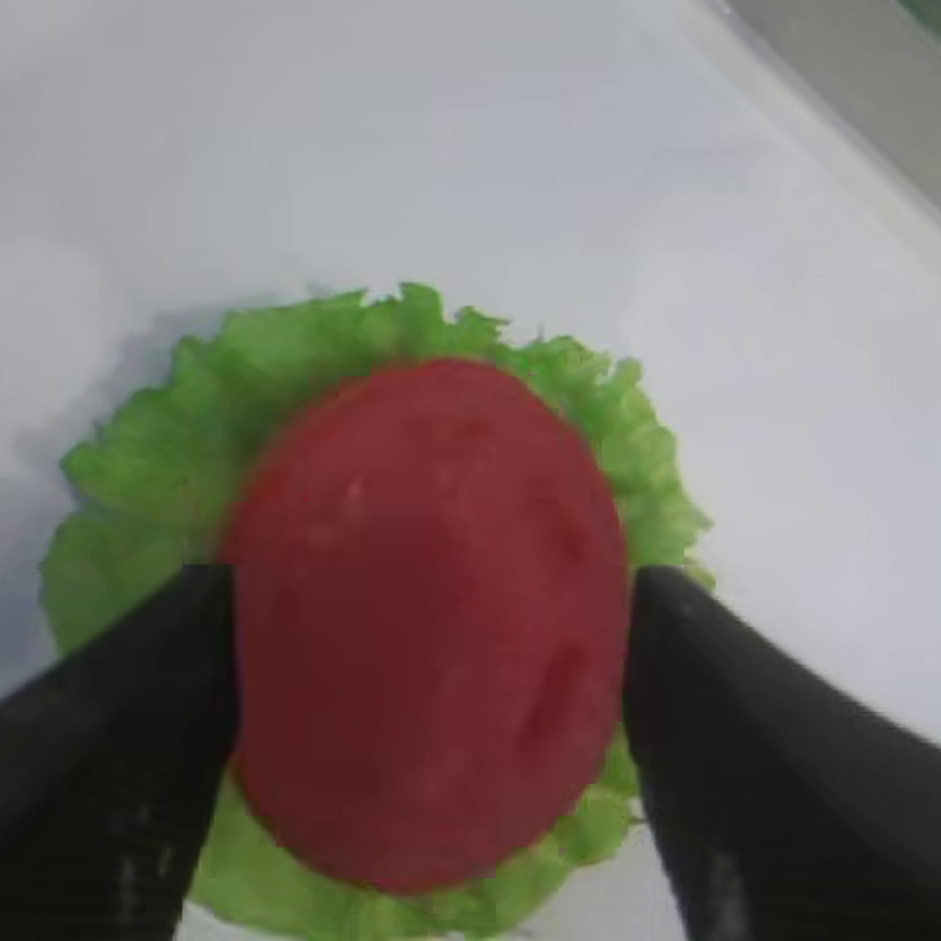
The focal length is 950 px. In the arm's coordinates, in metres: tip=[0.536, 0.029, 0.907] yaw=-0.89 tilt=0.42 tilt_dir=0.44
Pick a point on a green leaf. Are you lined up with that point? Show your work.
Green leaf: pixel (130, 510)
Spot straight below the gripper: (433, 634)
Gap right in the image: about -0.047 m
Gap up in the image: about 0.014 m
Image right, in the arm's axes = (cos(yaw), sin(yaw)) = (cos(-0.89), sin(-0.89)) = (0.629, -0.777)
Image up, in the arm's axes = (-sin(yaw), cos(yaw)) = (0.777, 0.629)
Move = gap right * image right + gap up * image up = -0.047 * (0.629, -0.777) + 0.014 * (0.777, 0.629) = (-0.019, 0.045) m
Target = tip + move = (0.536, 0.029) + (-0.019, 0.045) = (0.517, 0.074) m
Distance to move = sqrt((-0.019)^2 + 0.045^2) = 0.049 m
Lined up (within 0.02 m)? 0.049 >= 0.02, so no
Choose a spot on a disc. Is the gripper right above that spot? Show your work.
Disc: pixel (422, 626)
Spot straight below the gripper: (433, 634)
Gap right in the image: about -0.002 m
Gap up in the image: about 0.001 m
Image right, in the arm's axes = (cos(yaw), sin(yaw)) = (cos(-0.89), sin(-0.89)) = (0.629, -0.777)
Image up, in the arm's axes = (-sin(yaw), cos(yaw)) = (0.777, 0.629)
Move = gap right * image right + gap up * image up = -0.002 * (0.629, -0.777) + 0.001 * (0.777, 0.629) = (0.000, 0.002) m
Target = tip + move = (0.536, 0.029) + (0.000, 0.002) = (0.536, 0.031) m
Distance to move = sqrt(0.000^2 + 0.002^2) = 0.002 m
Lined up (within 0.02 m)? 0.002 < 0.02, so yes
